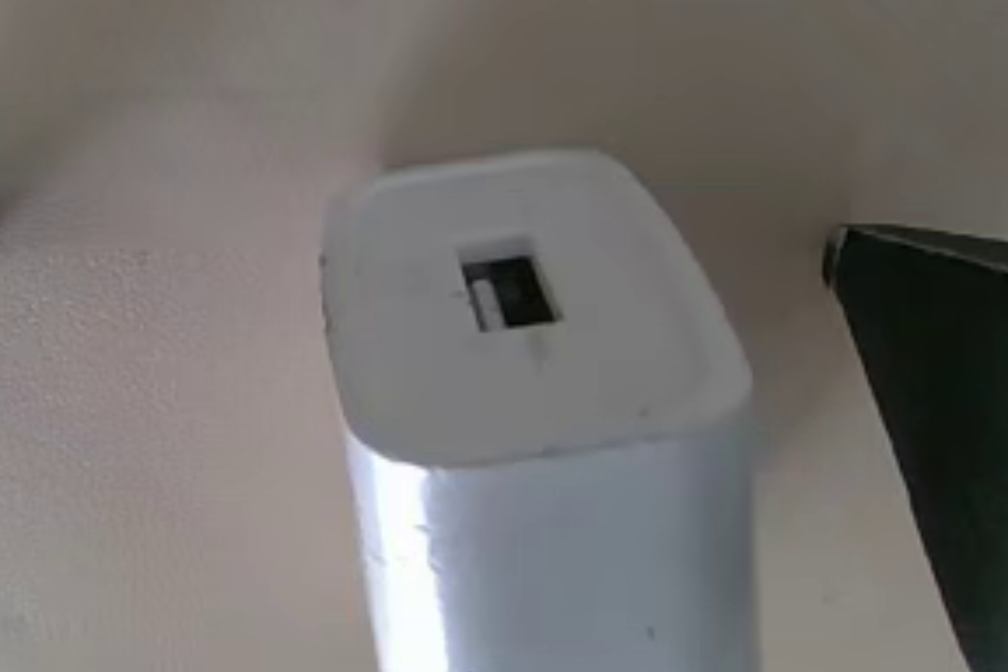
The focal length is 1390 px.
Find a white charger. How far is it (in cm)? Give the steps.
Pixel: (540, 362)
Opposite edges: (365, 572), (750, 516)
Size in the image = sqrt((750 - 365)**2 + (572 - 516)**2) = 389 px
Real size ~ 2.2 cm
Distance = focal length * real size / size in the image = 1390 * 2.2 / 389 = 7.9 cm
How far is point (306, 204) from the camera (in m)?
0.11
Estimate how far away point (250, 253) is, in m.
0.11
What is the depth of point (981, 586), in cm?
8.3
